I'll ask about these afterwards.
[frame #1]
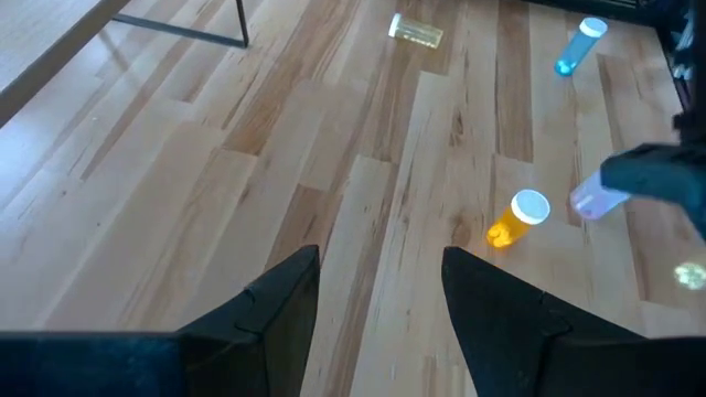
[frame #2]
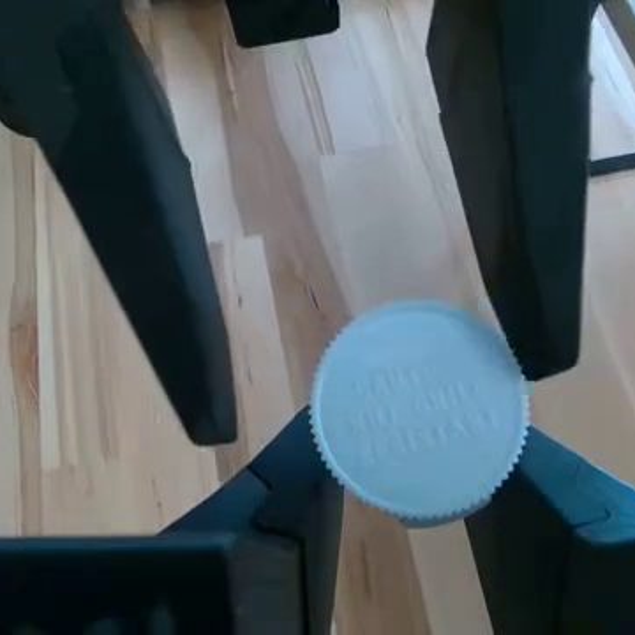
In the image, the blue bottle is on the right.
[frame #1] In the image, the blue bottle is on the right.
